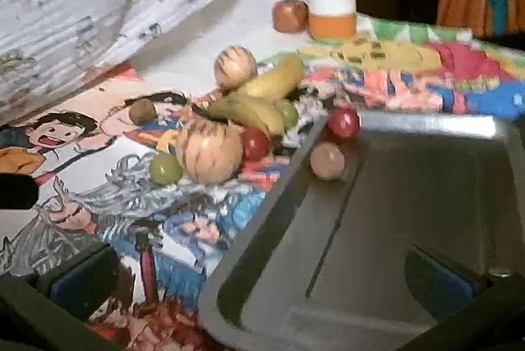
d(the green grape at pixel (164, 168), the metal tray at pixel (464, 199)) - 239 millimetres
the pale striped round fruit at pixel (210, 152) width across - 54 millimetres
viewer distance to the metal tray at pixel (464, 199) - 312 millimetres
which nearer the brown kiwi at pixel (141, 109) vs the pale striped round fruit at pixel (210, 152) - the pale striped round fruit
